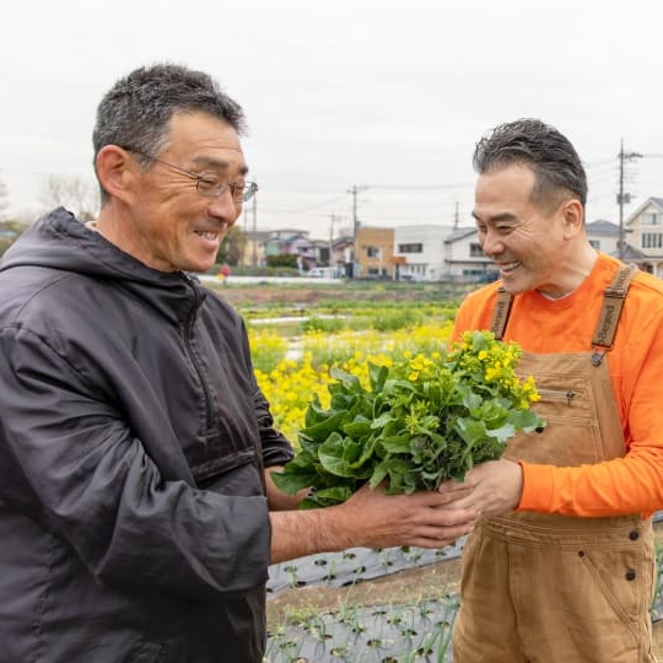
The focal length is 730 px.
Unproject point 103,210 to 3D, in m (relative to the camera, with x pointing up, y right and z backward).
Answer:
(0.27, -0.51, -1.65)

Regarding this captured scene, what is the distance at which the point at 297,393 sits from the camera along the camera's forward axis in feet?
22.1

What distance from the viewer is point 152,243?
1618 millimetres

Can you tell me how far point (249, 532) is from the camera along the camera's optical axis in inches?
56.4

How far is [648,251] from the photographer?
177 ft

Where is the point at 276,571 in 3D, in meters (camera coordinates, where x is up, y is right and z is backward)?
(-1.34, -0.30, -4.10)

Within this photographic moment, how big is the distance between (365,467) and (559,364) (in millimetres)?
610

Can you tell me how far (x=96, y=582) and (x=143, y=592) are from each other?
3.7 inches

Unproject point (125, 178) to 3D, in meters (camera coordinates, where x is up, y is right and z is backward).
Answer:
(0.33, -0.44, -1.58)

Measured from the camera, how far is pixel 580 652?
1865 mm

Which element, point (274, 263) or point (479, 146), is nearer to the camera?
point (479, 146)

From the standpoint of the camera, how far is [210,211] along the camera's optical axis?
1.64 meters

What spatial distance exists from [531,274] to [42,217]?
1229mm

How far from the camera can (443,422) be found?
5.35 feet

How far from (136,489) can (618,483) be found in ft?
3.60

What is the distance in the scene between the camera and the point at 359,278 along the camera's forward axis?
50095mm

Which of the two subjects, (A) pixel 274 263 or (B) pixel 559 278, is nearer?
(B) pixel 559 278

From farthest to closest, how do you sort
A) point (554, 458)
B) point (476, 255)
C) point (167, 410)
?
point (476, 255) → point (554, 458) → point (167, 410)

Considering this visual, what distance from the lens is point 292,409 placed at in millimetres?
6048

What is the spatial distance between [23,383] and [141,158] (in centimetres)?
53

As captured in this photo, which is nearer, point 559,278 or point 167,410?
point 167,410

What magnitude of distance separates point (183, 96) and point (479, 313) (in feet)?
3.66

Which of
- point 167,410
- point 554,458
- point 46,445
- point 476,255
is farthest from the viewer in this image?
point 476,255
